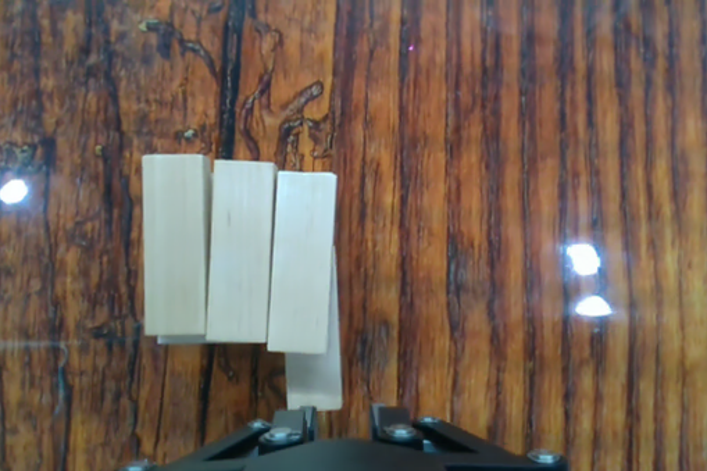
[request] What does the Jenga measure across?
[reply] Roughly 25 mm.
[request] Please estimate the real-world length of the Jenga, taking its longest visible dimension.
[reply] Estimated 74 mm.
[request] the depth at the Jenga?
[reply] 258 mm.
